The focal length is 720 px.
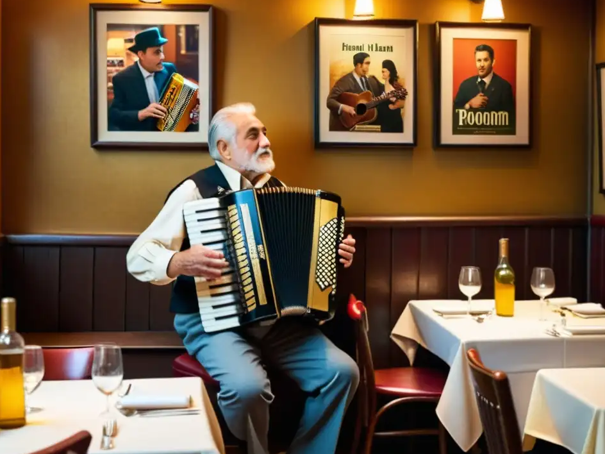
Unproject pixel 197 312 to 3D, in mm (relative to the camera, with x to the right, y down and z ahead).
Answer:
(-424, 346, 2902)

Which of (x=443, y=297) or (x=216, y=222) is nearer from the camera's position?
(x=216, y=222)

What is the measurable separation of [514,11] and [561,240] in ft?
3.95

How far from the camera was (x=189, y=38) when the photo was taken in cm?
345

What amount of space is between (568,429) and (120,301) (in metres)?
2.21

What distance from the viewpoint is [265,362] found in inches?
116

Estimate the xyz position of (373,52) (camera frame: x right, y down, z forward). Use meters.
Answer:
(0.36, -0.87, 3.57)

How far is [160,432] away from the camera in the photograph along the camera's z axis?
5.30ft

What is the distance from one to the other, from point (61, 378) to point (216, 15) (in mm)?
2001

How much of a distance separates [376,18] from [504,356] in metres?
1.82

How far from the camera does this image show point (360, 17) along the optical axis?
350cm

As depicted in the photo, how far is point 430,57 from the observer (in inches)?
143

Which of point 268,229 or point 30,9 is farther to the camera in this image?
point 30,9

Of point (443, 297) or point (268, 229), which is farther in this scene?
point (443, 297)

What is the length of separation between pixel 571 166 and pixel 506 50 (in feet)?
2.28

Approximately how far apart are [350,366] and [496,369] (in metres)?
0.56

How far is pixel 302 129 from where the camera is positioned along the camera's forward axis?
3.58 m

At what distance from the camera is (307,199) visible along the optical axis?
277cm

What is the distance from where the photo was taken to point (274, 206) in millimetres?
2715

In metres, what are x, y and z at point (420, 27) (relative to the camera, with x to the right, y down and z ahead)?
(0.59, -1.01, 3.63)

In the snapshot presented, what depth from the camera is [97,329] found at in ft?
11.4
